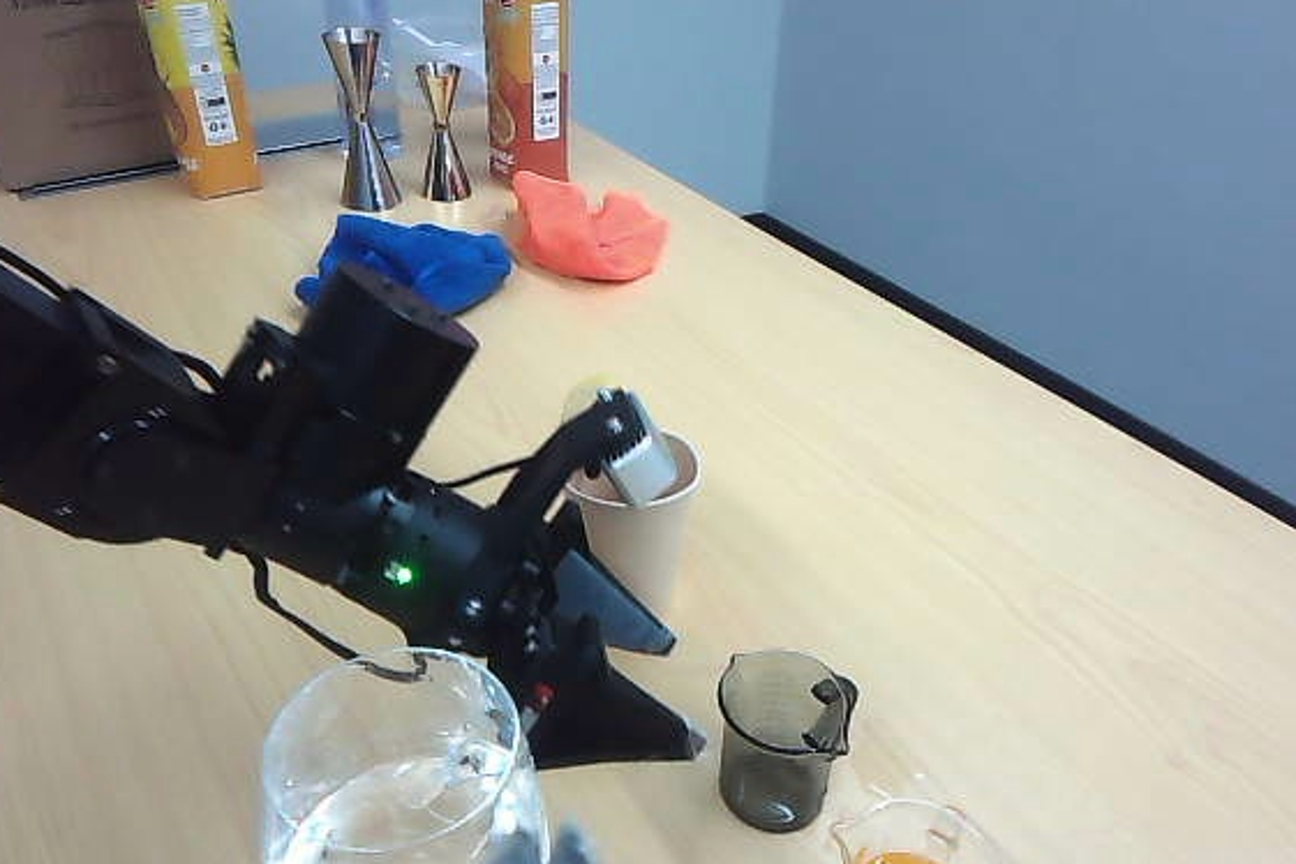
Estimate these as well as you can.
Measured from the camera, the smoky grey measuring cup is 47.9 cm away.
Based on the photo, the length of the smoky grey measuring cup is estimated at 7.8 cm.
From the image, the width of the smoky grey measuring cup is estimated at 5.4 cm.
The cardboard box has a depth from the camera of 95.9 cm.
